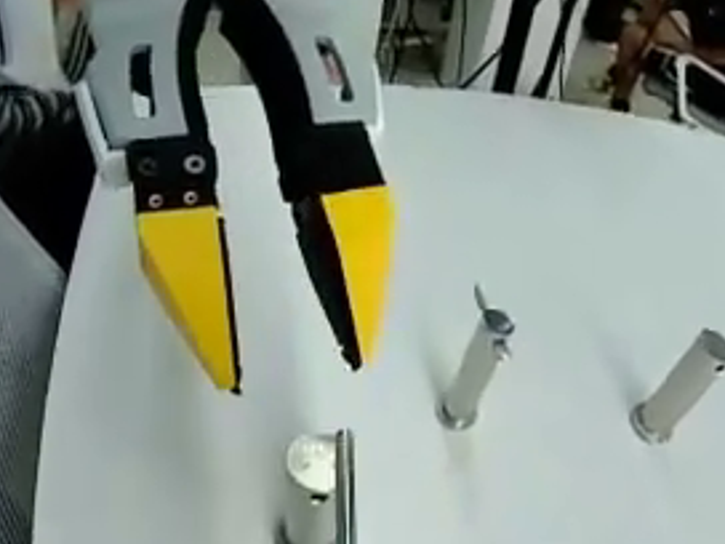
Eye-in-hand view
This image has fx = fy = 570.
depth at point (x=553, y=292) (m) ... 0.326
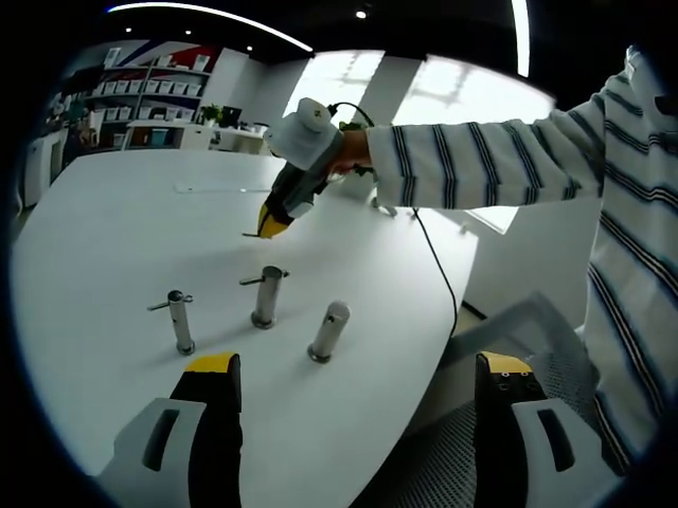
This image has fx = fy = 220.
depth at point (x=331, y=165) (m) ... 0.248
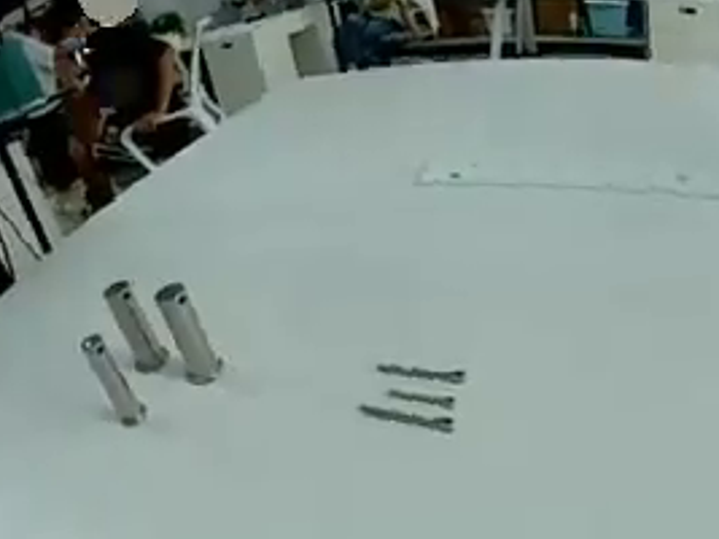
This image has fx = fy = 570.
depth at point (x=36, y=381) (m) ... 0.360
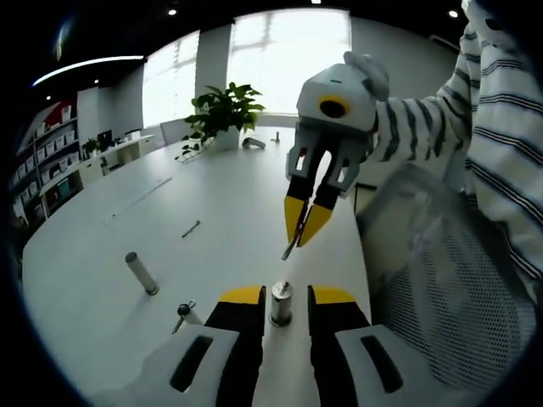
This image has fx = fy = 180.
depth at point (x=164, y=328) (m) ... 0.142
